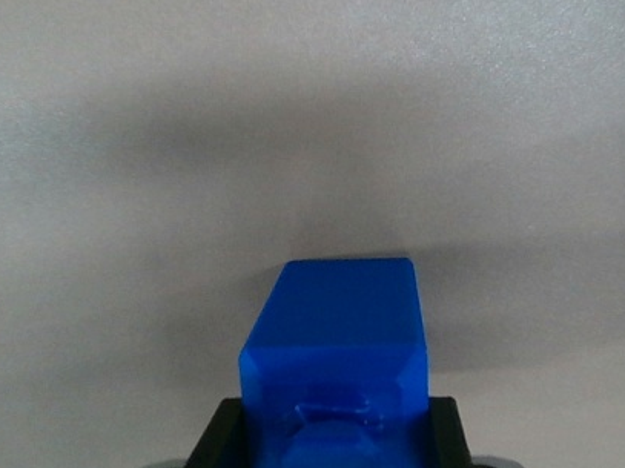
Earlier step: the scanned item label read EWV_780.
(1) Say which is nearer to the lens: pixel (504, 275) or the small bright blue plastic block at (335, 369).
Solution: the small bright blue plastic block at (335, 369)
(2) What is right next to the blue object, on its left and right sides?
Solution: the black gripper fingers
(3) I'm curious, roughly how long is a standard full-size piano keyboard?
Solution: about 1.2 metres
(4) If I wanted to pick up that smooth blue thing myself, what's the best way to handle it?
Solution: grip its flat sides gently
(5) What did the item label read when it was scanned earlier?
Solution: EWV_780
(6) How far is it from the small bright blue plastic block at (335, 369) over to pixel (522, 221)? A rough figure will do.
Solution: 0.09 m
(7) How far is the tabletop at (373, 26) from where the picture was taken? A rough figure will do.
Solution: 0.19 m
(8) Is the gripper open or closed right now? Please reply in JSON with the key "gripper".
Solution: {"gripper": "closed"}
